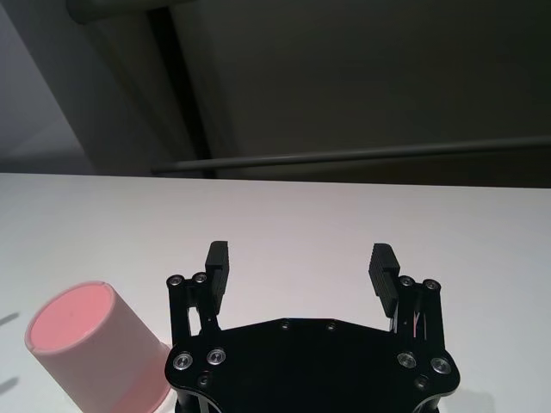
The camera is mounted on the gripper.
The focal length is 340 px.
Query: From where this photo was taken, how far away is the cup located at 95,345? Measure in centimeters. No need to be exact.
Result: 19
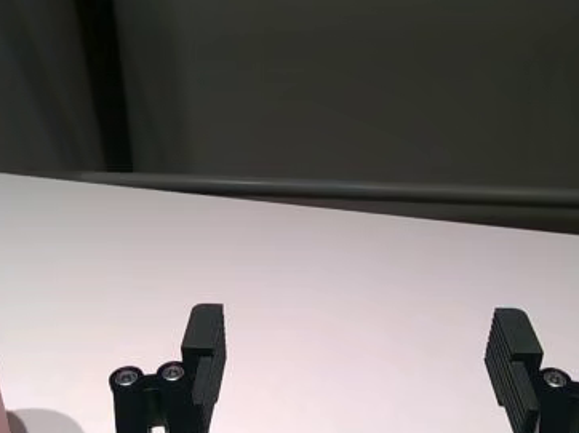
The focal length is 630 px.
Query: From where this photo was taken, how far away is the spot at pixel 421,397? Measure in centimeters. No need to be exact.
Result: 30
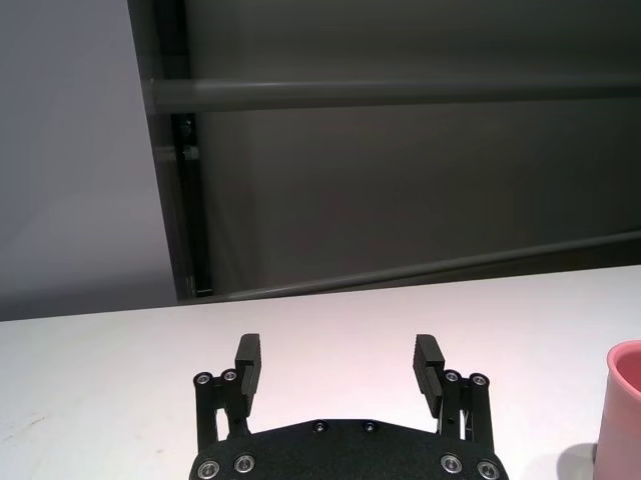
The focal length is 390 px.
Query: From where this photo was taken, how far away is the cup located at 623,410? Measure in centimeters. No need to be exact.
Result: 19
